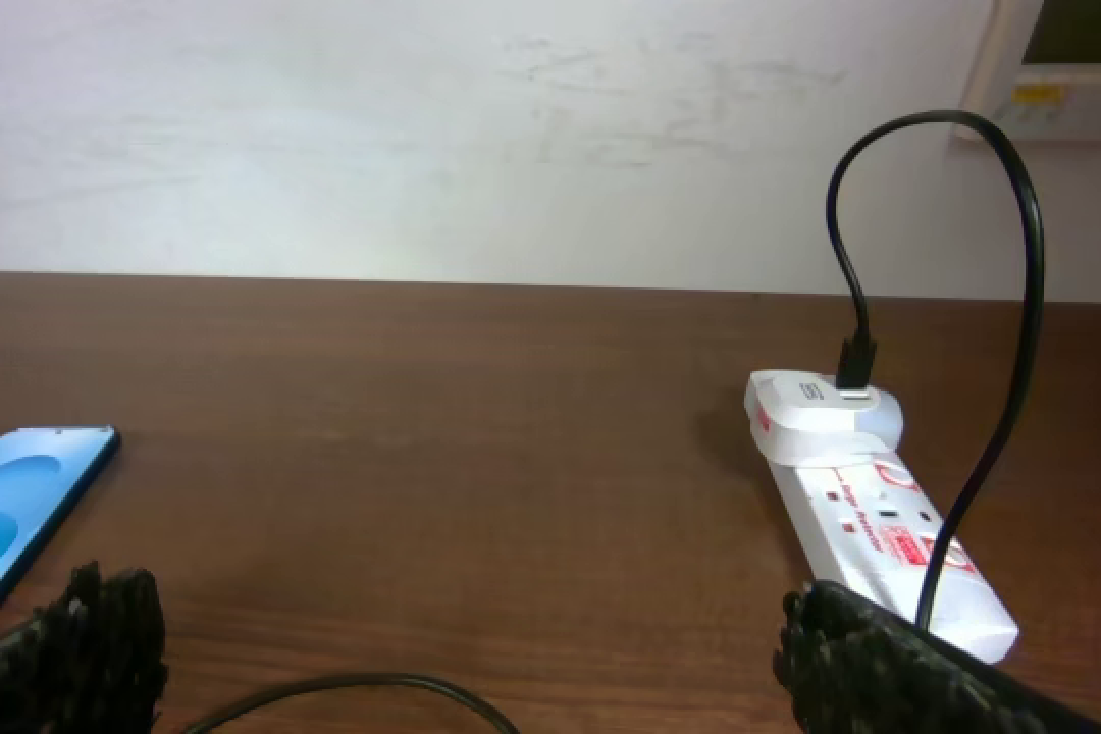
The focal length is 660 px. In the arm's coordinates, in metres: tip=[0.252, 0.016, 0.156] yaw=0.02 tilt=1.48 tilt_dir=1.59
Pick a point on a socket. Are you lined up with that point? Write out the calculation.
Socket: pixel (877, 527)
Where the gripper would land, going straight down: below the picture
Gap right in the picture ~ 0.183 m
Gap up in the picture ~ 0.166 m
Picture right, in the arm's axes = (cos(yaw), sin(yaw)) = (cos(0.02), sin(0.02)) = (1.000, 0.020)
Picture up, in the arm's axes = (-sin(yaw), cos(yaw)) = (-0.020, 1.000)
Move = gap right * picture right + gap up * picture up = 0.183 * (1.000, 0.020) + 0.166 * (-0.020, 1.000) = (0.180, 0.170) m
New position = tip + move = (0.252, 0.016) + (0.180, 0.170) = (0.432, 0.186) m
Length of the move = sqrt(0.180**2 + 0.170**2) = 0.248 m
Lined up (within 0.02 m)? 0.248 >= 0.02, so no
